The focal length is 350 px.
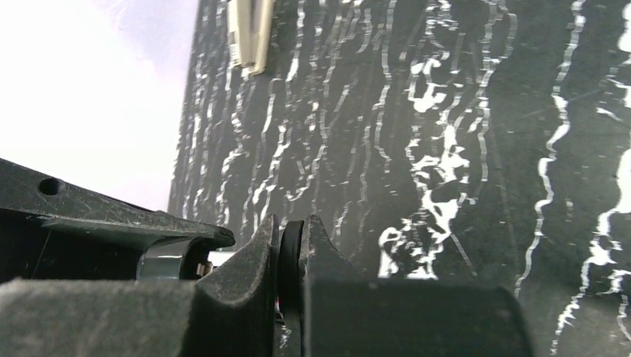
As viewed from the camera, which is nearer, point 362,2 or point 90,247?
point 90,247

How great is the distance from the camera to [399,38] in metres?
0.291

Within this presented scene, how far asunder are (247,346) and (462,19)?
263mm

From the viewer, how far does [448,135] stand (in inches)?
9.82

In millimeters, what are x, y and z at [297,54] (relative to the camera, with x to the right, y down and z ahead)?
(-21, -142, 404)

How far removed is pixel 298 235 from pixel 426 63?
20.5 cm

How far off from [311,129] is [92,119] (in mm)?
505

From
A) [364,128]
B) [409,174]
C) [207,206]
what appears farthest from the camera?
[207,206]

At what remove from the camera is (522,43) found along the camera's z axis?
215 millimetres

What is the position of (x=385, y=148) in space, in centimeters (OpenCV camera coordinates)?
(5.8, -2.5, 29.2)

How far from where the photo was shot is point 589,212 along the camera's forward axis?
0.183 metres

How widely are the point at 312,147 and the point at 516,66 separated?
20.1 centimetres

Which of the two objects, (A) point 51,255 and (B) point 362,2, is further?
(B) point 362,2

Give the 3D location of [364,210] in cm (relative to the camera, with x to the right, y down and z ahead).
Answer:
(4.2, 2.8, 30.4)

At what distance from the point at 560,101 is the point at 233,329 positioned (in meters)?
0.220

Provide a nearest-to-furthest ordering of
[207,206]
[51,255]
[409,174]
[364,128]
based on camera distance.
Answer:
[51,255], [409,174], [364,128], [207,206]

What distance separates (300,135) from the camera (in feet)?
1.269

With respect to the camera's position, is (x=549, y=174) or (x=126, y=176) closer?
(x=549, y=174)

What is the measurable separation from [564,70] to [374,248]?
6.99 inches

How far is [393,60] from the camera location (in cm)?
29.4

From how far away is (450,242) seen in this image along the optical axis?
9.49 inches

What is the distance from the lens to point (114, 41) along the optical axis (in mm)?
647

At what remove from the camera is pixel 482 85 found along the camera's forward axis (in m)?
0.232
